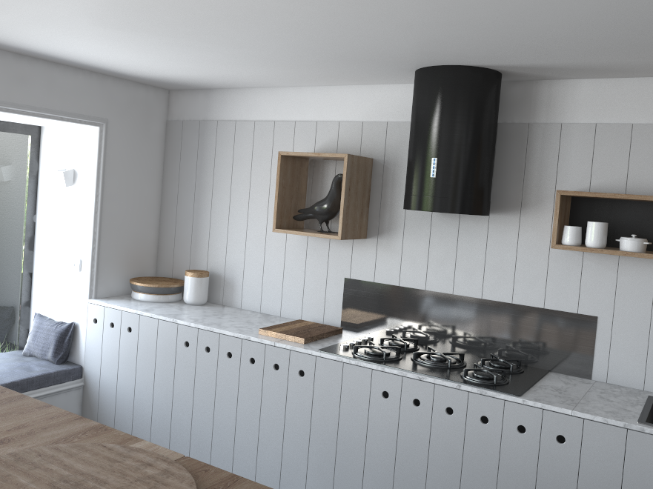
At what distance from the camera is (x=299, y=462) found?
10.8ft

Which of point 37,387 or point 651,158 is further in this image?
point 37,387

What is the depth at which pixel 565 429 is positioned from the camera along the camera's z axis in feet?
8.65

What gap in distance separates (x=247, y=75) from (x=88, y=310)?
5.79 ft

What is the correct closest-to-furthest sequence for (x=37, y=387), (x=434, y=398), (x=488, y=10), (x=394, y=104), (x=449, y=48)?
(x=488, y=10) → (x=449, y=48) → (x=434, y=398) → (x=394, y=104) → (x=37, y=387)

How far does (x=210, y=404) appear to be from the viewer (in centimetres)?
357

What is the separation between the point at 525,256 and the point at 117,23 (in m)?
2.17

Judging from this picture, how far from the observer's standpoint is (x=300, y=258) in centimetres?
393

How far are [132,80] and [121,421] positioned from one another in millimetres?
2126

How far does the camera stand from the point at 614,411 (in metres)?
2.66

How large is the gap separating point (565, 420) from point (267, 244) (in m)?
2.04

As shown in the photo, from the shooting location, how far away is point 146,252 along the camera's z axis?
4.44 meters

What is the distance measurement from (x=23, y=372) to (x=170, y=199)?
142cm

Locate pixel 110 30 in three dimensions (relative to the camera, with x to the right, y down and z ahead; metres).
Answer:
(-0.92, -0.92, 2.74)

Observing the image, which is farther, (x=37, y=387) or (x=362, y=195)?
(x=37, y=387)

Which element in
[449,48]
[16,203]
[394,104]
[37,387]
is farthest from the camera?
[16,203]

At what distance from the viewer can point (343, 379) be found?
314 centimetres

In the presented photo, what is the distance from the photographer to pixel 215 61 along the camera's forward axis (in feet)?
10.8

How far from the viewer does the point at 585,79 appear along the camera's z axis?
10.2ft

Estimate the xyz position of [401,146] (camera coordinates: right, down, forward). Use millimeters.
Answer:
(406, -536, 3572)

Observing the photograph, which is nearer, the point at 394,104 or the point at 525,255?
the point at 525,255

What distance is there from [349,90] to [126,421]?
92.7 inches

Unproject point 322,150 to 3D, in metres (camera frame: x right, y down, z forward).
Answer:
(-0.03, -0.55, 3.83)
